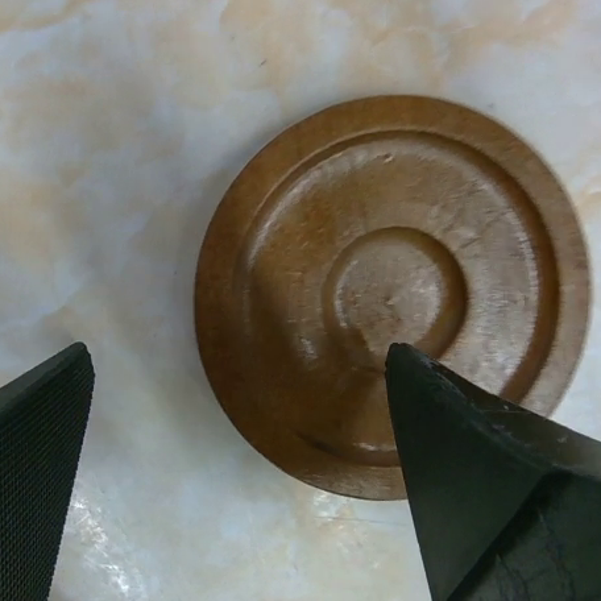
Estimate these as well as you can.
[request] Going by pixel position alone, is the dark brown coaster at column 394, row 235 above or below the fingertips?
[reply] The dark brown coaster at column 394, row 235 appears above the fingertips in the image.
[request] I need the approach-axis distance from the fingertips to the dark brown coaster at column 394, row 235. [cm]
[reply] 3 centimeters or so.
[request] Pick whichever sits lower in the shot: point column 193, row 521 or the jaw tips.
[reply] In the shot, point column 193, row 521 appears lower than the jaw tips.
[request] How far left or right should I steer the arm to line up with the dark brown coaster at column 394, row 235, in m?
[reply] I'd say 0.04 meters to the right.
